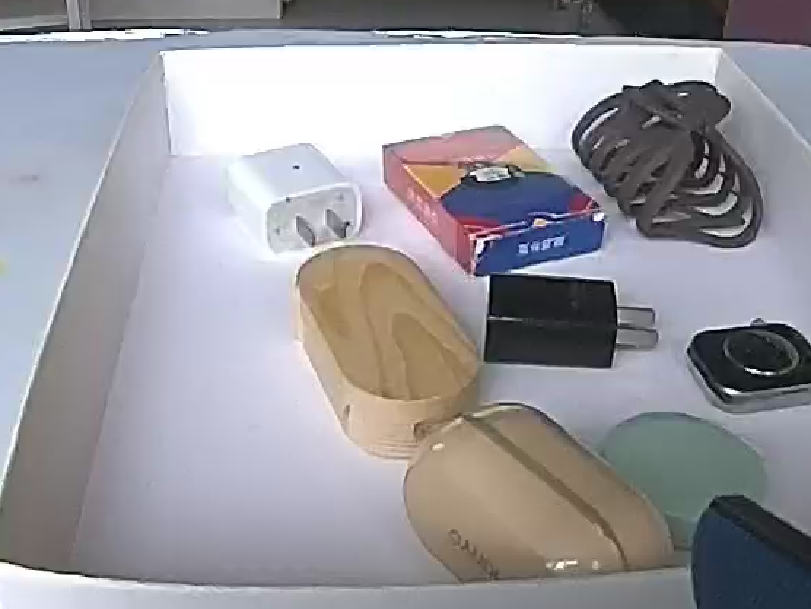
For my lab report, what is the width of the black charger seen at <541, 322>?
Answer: 3.0 cm.
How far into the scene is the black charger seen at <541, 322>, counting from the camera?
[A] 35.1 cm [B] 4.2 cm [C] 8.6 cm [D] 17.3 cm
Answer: A
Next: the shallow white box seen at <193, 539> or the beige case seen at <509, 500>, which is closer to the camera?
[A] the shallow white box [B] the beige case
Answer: B
